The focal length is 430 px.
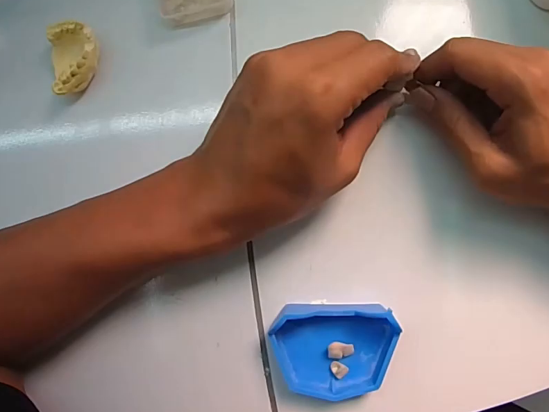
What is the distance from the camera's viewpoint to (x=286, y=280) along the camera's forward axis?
0.913ft

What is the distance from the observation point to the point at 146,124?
28.0 cm

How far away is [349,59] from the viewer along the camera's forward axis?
0.193 meters

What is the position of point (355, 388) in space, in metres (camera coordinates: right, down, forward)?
(0.049, 0.122, 0.260)

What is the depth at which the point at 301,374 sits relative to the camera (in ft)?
0.889

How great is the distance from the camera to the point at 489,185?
0.222m

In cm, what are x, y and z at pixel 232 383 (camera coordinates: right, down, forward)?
(-3.2, 12.4, 28.0)

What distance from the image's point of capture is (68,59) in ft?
0.902

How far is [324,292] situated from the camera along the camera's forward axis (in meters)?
0.276

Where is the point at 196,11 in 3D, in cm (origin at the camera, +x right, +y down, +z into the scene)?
(-5.8, -13.2, 27.1)

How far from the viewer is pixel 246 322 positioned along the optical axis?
0.280 metres

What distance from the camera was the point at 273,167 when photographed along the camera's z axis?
0.661ft
